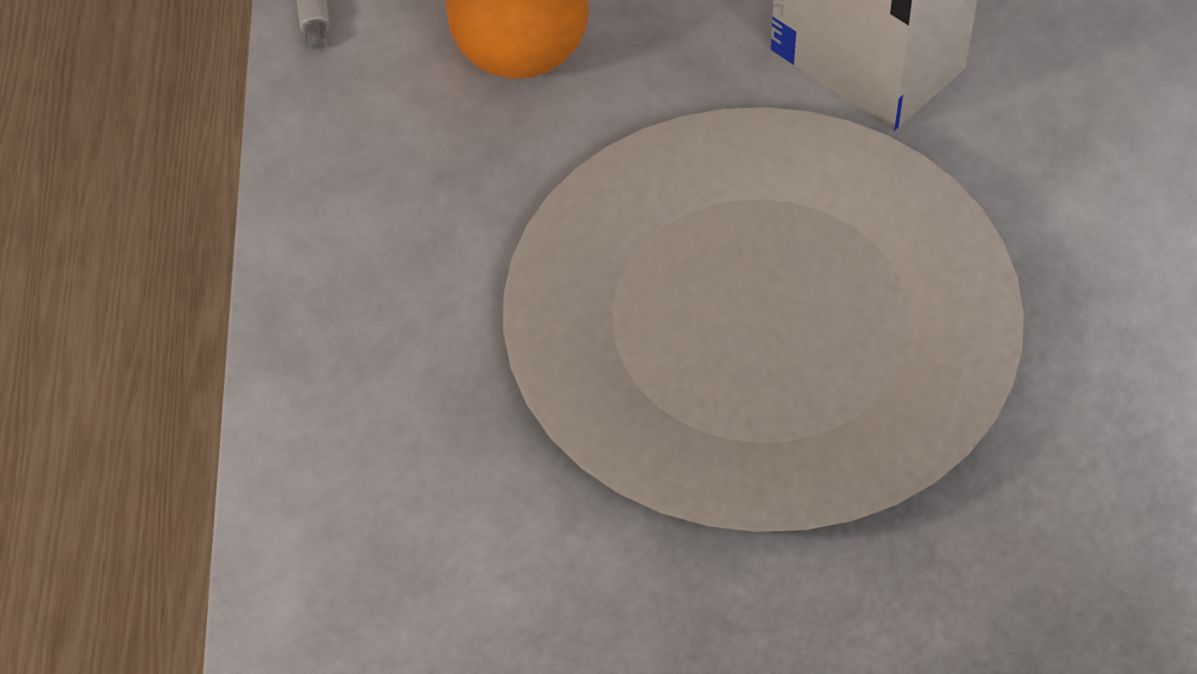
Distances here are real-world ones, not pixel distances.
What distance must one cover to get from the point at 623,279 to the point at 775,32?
0.186 metres

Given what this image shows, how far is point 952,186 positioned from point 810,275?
94 millimetres

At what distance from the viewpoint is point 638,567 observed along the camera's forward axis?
951 mm

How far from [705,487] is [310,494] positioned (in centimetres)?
19.7

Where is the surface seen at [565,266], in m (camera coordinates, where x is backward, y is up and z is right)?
(-1.041, 0.037, -0.017)

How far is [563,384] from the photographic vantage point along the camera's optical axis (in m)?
0.998

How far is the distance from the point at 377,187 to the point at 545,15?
133mm

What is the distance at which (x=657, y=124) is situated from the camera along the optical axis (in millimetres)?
1090

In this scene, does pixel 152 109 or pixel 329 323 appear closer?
pixel 329 323

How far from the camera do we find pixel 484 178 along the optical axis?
1091 mm

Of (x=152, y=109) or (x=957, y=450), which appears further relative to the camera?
(x=152, y=109)

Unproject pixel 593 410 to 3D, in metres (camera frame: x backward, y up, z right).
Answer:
(-0.989, -0.037, -0.002)

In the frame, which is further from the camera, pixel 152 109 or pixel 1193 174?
pixel 152 109

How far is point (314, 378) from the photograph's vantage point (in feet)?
3.344

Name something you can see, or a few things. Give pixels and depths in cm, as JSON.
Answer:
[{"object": "plate", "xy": [763, 319], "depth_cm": 102.6}]

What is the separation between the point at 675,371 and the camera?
1.010m

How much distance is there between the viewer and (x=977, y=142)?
1.094 m

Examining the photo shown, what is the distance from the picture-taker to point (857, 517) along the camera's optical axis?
3.101 ft
